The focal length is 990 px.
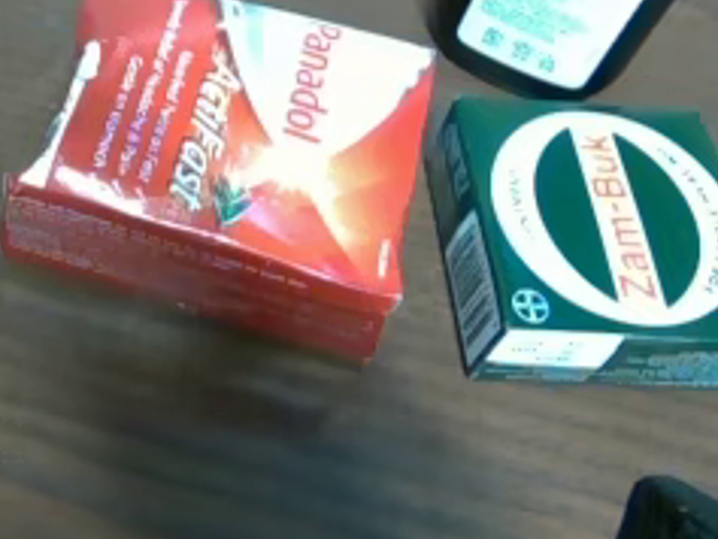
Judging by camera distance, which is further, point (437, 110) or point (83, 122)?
point (437, 110)

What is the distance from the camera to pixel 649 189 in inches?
9.56

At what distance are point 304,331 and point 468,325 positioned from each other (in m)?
0.038

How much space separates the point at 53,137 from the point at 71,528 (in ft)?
0.261

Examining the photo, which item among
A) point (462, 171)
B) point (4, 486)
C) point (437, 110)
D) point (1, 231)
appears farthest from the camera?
point (437, 110)

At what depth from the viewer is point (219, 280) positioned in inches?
8.27

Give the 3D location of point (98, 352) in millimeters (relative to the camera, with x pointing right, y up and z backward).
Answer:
(-57, -19, -211)

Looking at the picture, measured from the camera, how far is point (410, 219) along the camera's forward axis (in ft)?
0.826

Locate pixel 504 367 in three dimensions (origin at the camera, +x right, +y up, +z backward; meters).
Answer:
(0.030, -0.021, -0.232)

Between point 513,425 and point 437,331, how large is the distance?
2.6 cm

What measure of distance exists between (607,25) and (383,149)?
0.244 ft

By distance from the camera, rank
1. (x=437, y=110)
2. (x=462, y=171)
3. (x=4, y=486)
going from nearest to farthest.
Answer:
(x=4, y=486) → (x=462, y=171) → (x=437, y=110)

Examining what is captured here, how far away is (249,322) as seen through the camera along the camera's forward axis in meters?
0.221

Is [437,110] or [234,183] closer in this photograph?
[234,183]

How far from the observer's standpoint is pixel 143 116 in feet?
0.675

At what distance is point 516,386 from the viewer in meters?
0.236

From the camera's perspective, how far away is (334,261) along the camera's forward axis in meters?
0.207

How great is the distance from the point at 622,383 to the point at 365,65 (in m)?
0.092

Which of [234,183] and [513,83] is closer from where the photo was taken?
[234,183]

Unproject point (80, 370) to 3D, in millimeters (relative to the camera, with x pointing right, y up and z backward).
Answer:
(-60, -22, -208)

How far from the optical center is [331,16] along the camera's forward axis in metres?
0.280

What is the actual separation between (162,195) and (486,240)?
0.237 feet

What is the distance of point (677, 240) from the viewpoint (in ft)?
0.779
